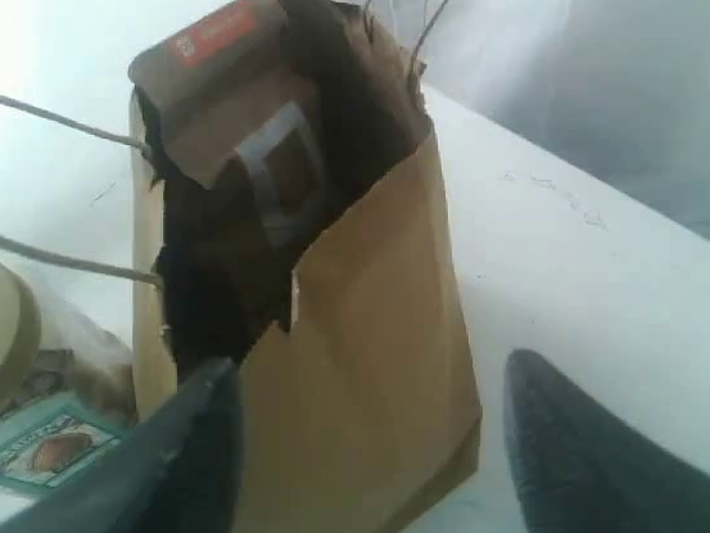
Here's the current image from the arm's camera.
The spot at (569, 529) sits 2.8 inches from the camera.
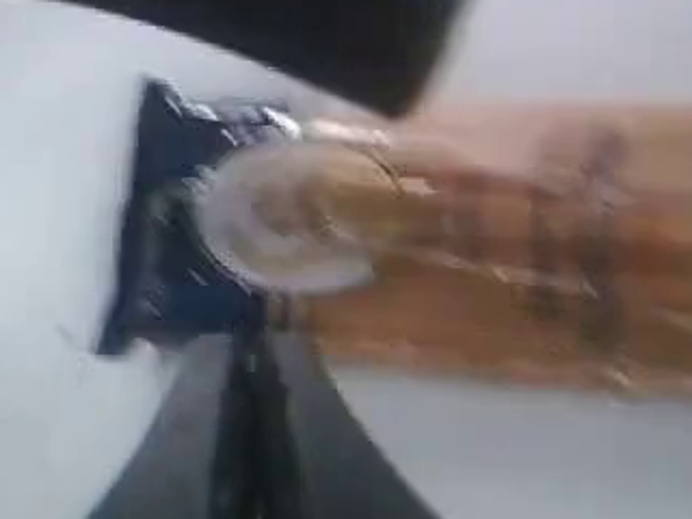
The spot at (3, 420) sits 14.8 inches from the camera.
